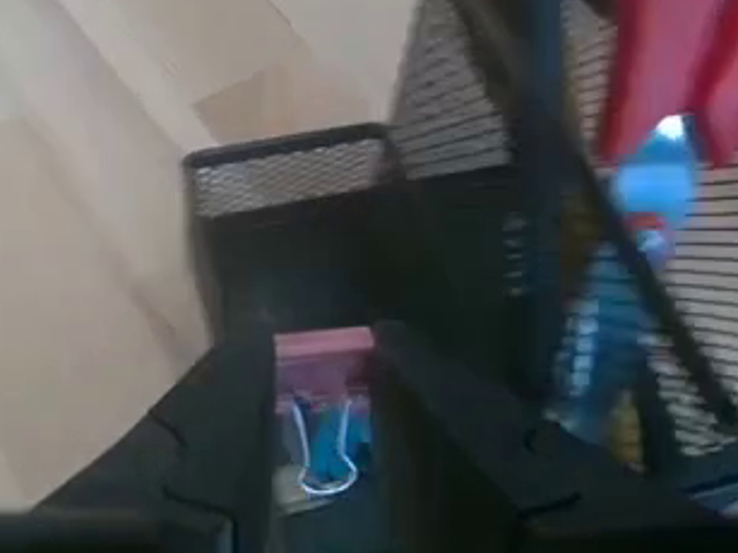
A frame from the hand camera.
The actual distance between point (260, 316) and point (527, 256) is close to 8 cm.
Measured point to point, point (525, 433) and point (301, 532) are 11 cm apart.
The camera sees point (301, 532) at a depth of 17 cm.
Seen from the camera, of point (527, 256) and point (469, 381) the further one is point (527, 256).
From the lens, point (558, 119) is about 14 cm away.
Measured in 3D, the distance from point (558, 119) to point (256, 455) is 9 cm.
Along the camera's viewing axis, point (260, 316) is 20 cm out.
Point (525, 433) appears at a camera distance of 7 cm.
